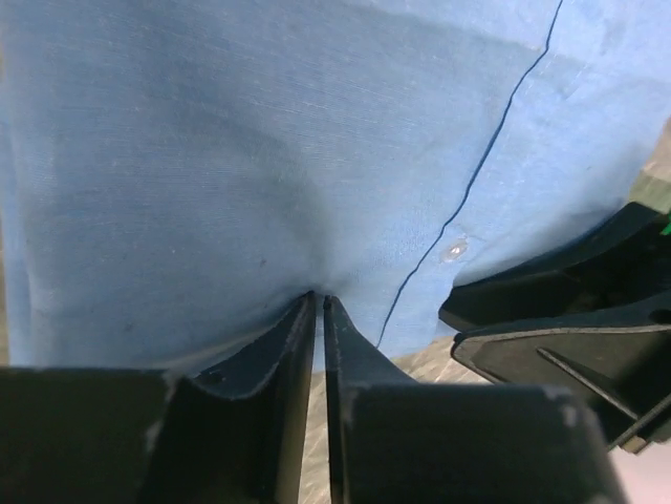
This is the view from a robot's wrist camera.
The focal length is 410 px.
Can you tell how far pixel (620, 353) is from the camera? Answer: 16.8 cm
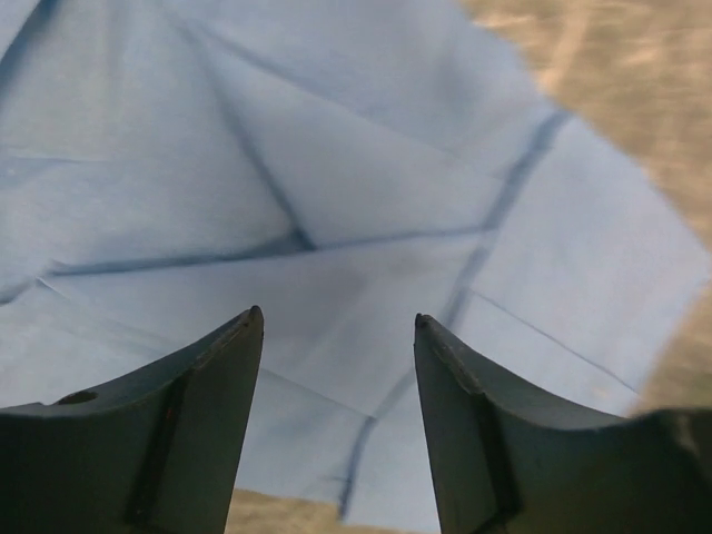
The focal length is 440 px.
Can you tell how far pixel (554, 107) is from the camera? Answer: 24.9 cm
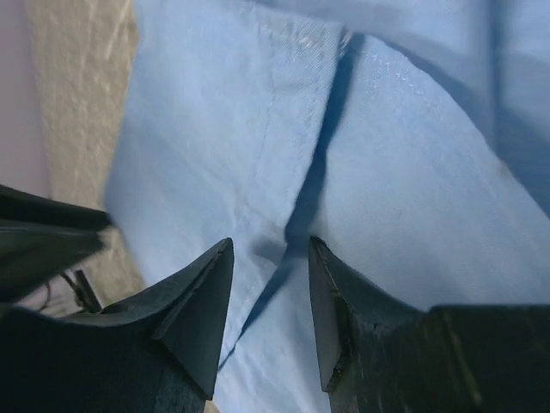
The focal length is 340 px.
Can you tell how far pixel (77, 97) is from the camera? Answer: 38.1 cm
